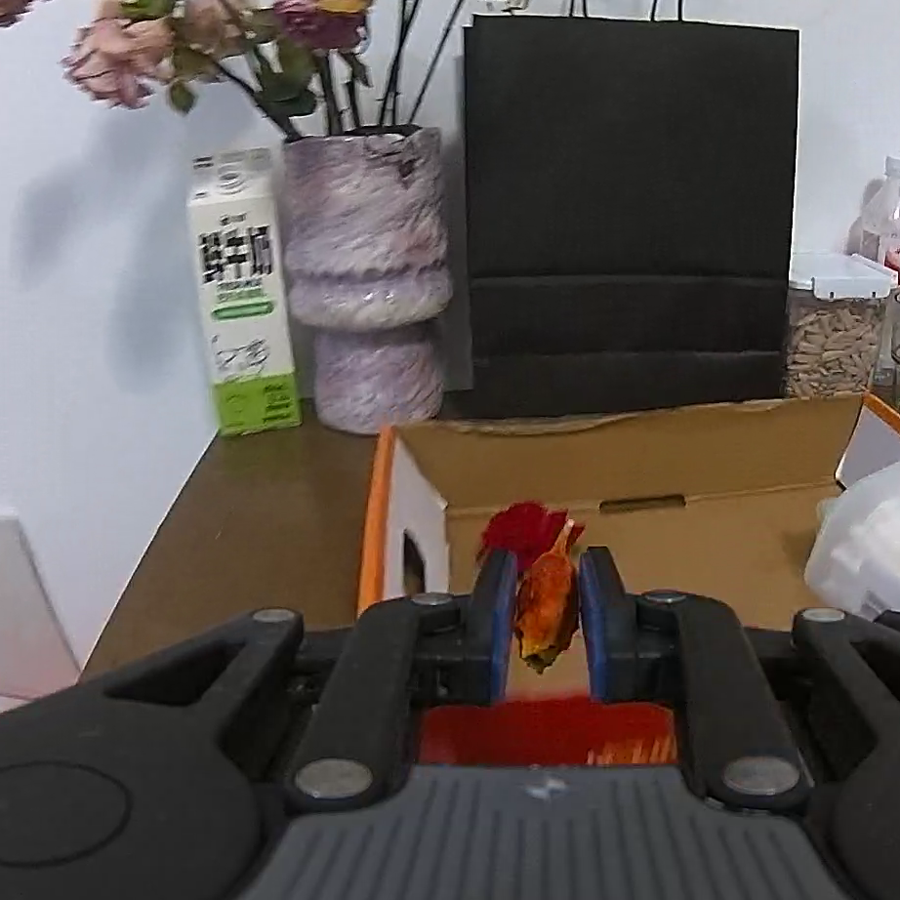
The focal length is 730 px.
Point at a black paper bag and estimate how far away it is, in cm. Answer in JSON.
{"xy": [629, 221], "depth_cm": 54.5}
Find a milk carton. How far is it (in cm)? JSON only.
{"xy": [244, 295], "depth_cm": 54.8}
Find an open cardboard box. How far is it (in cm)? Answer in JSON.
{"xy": [633, 459], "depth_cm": 47.3}
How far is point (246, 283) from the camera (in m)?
0.55
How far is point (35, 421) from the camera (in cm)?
66.6
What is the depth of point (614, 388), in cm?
59.0
